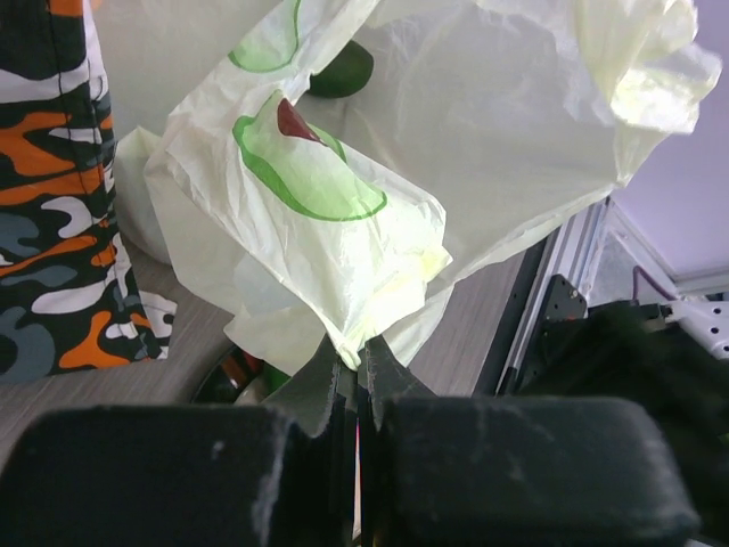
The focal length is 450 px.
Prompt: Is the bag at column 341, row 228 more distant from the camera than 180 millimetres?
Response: no

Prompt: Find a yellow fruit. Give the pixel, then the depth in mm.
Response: no yellow fruit visible

